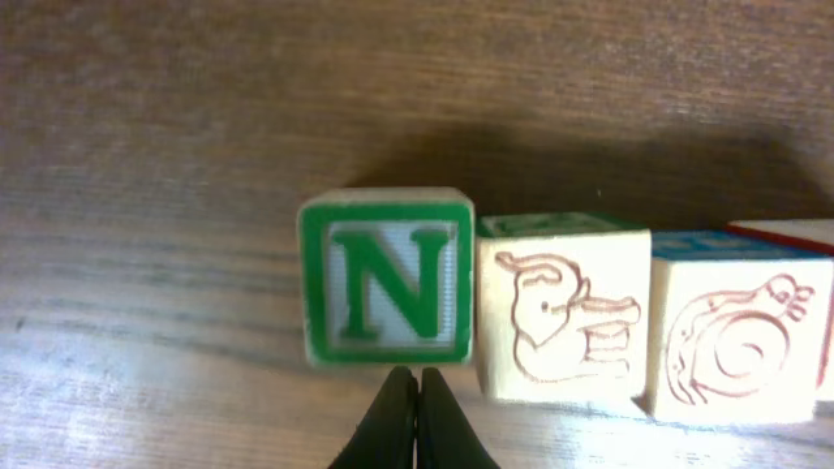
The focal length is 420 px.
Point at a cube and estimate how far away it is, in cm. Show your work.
Pixel: (386, 239)
Endpoints: (302, 275), (472, 275)
Size in pixels = 472 − 302 = 170 px
True size ≈ 2.9 cm
Depth = focal length × true size / size in pixels = 420 × 2.9 / 170 = 7.2 cm
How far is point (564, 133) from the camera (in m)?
0.099
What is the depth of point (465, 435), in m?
0.064
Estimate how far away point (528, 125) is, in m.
0.099
